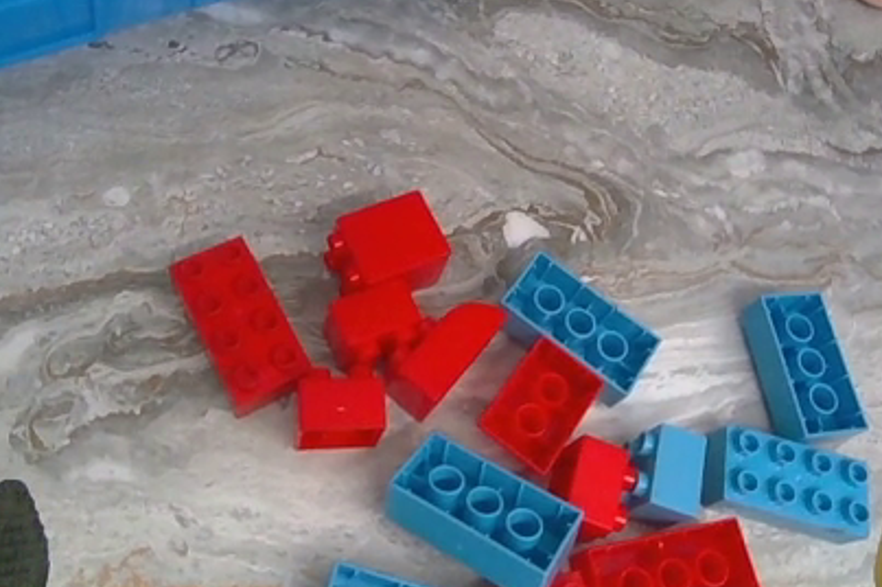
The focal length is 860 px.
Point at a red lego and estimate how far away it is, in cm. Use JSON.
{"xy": [237, 314], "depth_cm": 33.3}
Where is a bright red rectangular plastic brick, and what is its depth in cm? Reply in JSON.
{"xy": [664, 579], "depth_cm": 32.0}
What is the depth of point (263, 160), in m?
0.389
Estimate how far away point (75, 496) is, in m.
0.309
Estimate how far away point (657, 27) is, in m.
0.479
